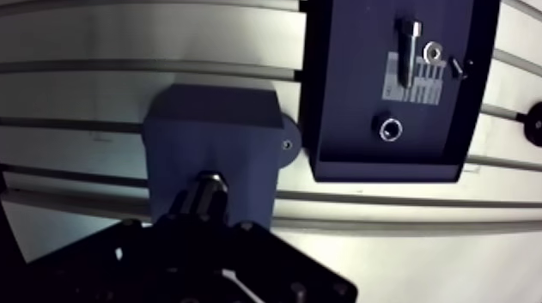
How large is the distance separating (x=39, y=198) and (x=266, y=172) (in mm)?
233

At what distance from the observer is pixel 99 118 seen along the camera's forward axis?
23.1 cm

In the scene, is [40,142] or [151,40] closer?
[151,40]

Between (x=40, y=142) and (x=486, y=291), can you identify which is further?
(x=486, y=291)

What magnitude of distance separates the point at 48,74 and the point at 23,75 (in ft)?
0.09

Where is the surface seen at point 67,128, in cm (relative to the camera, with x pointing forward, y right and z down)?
(23.5, -16.8, -2.1)

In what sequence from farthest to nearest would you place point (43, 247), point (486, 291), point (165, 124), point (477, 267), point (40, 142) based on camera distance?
point (486, 291), point (477, 267), point (43, 247), point (40, 142), point (165, 124)

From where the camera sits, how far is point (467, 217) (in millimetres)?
299

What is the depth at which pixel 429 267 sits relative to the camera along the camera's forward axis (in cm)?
30.9

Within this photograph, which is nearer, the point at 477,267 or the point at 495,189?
the point at 495,189

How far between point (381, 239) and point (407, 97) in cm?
13.3

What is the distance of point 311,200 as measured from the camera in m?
0.28

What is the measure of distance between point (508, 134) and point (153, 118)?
304mm

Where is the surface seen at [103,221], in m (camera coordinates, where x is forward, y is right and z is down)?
(0.259, -0.148, 0.061)

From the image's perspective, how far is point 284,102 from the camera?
23.5 centimetres

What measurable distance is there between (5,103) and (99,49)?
0.11m

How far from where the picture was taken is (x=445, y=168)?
23.6 cm

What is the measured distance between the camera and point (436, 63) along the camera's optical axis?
217 millimetres

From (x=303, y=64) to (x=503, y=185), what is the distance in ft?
0.81

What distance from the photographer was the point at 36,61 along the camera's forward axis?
212mm

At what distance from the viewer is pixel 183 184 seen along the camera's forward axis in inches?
7.13

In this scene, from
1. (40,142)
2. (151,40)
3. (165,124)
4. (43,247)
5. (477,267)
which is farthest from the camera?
(477,267)

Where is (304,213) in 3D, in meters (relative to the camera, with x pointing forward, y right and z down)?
(0.281, 0.029, 0.053)
